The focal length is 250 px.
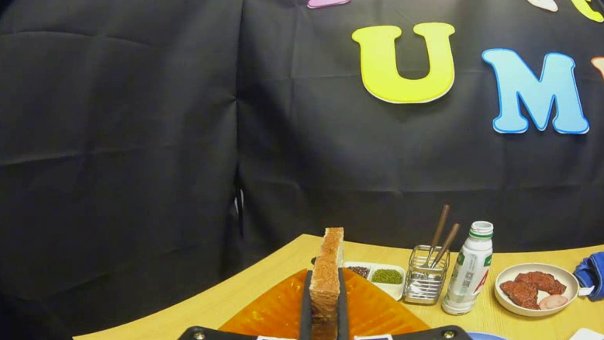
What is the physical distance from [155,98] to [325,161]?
585 millimetres

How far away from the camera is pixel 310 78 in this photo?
0.789 metres

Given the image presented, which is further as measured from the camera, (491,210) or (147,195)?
(147,195)

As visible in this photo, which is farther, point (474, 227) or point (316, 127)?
point (316, 127)

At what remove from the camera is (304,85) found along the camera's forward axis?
2.618ft

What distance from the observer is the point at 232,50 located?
87.4 cm

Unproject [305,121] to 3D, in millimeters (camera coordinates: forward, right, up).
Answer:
(801, 11, 178)

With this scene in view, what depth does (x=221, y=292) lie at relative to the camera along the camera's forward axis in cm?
46.8

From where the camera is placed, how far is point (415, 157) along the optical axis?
0.666 meters

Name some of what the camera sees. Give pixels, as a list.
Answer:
- orange plate (277, 311)

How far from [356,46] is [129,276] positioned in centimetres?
110.2

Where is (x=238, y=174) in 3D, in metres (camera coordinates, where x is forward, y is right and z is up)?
(0.953, -0.244, -0.019)

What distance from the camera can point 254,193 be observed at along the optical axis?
92.4 cm

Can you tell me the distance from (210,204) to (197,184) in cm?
9.9

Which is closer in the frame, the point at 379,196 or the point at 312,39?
the point at 379,196

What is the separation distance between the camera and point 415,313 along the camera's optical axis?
0.362m

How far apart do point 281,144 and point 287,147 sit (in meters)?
0.026

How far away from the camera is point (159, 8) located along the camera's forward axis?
588 millimetres
